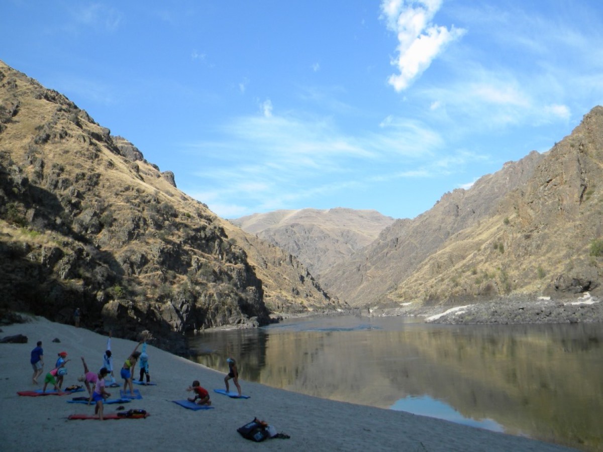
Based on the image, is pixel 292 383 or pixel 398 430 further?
pixel 292 383

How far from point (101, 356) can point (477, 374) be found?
79.6ft

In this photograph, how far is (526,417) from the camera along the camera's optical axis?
20.7 meters

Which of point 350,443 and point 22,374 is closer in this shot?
point 350,443

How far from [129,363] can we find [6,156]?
72.5 meters

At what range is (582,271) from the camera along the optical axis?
65.1 metres

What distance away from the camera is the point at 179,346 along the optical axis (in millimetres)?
50062

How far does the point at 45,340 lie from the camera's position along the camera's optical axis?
30.1 metres

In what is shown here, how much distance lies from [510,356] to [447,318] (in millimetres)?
41661

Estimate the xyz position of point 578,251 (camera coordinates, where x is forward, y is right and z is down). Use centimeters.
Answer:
(7325, 4333, 405)

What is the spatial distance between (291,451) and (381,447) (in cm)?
322

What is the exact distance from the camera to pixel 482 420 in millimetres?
20906

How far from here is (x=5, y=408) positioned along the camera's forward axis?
14789mm

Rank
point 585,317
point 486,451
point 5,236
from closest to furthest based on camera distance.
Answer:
point 486,451 → point 5,236 → point 585,317

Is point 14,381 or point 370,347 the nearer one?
point 14,381

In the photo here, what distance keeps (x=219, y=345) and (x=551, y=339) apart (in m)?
37.5

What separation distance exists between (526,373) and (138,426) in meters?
25.2

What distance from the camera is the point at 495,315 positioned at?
2702 inches

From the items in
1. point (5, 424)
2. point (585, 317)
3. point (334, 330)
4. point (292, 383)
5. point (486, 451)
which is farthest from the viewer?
point (334, 330)

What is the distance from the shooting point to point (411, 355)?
4150 cm

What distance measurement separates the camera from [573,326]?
177 feet

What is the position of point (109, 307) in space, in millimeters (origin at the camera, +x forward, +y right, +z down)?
(52781, -21599, 9143)

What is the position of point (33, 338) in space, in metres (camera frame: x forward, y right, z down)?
(29.42, -16.84, 7.08)
